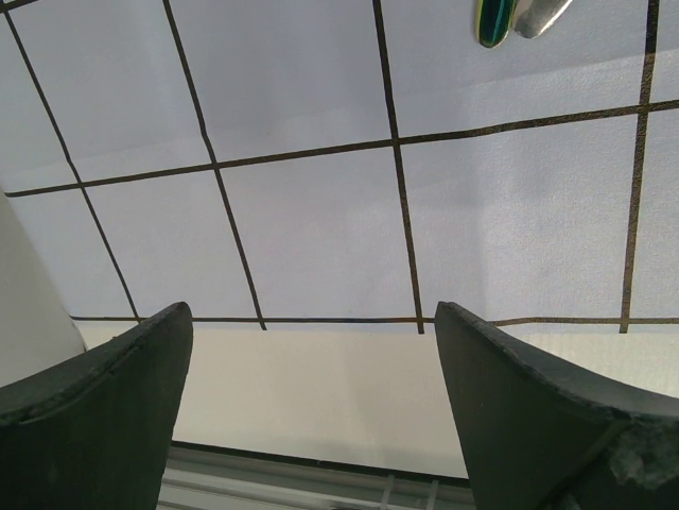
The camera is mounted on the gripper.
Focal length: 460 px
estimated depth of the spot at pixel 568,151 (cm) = 16.5
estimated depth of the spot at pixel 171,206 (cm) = 22.1
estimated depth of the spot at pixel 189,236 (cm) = 22.7
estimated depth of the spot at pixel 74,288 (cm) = 27.1
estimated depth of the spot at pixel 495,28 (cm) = 15.1
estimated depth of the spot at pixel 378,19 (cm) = 16.1
